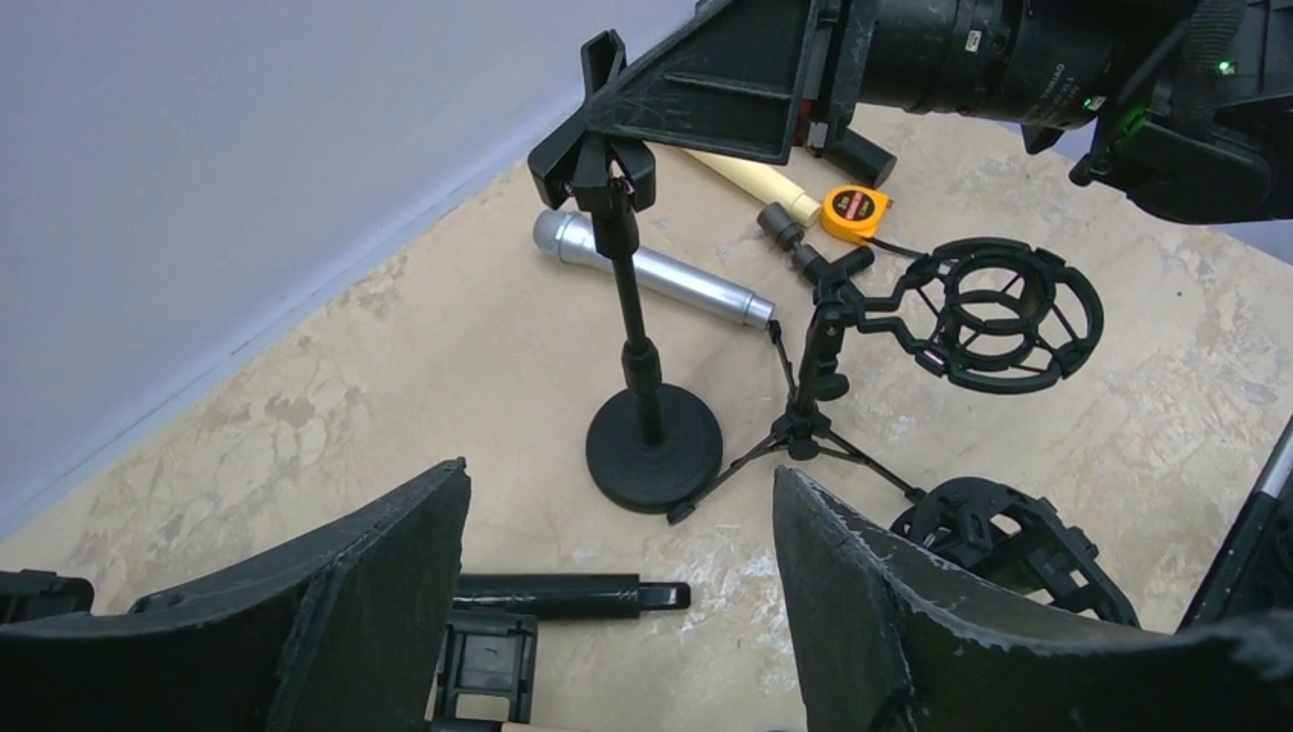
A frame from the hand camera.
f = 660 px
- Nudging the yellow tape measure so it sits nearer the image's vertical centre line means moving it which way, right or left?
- left
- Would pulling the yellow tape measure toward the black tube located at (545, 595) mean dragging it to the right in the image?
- no
